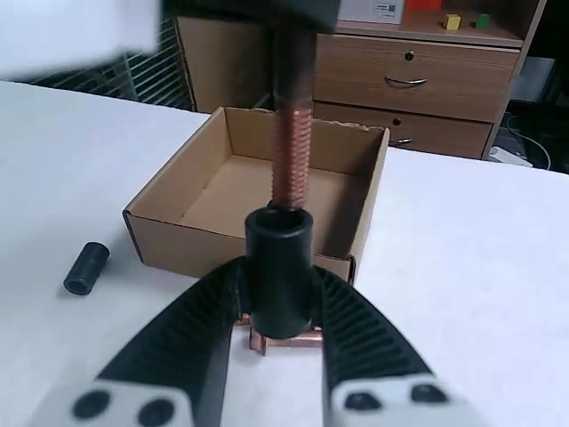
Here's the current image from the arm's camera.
spatial distance the table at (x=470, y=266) to the loose sleeve at (x=86, y=266)	27 cm
